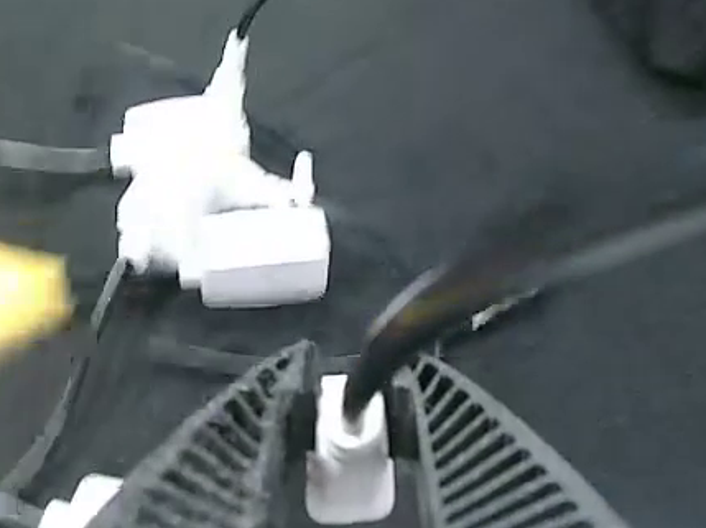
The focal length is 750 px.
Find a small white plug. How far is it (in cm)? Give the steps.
Pixel: (349, 463)
Edge pixels: (313, 449), (389, 449)
Span in the image = 389 − 313 = 76 px
Physical span ≈ 1.2 cm
Distance = focal length × physical span ÷ span in the image = 750 × 1.2 ÷ 76 = 11.8 cm
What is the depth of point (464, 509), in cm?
9.3
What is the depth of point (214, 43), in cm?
38.9
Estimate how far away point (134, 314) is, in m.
0.283
